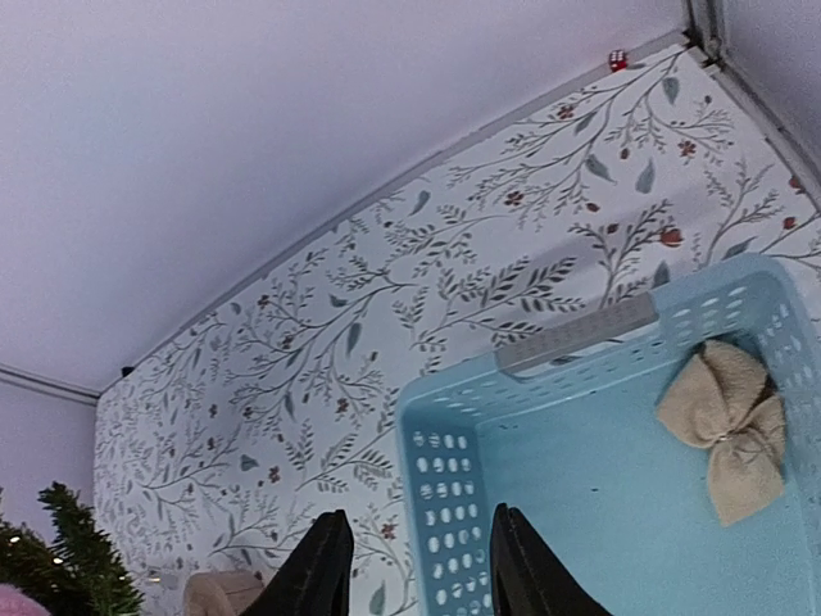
> If we drive the gripper forward 200 millimeters, do the fingertips stop short of the point where they'd be even with the beige fleece bow-shaped ornament? Write 1 for yes and 0 for no.
0
> Judging by the photo, is the basket located at (x=543, y=426) more to the left or more to the right than the beige fleece bow-shaped ornament?
left
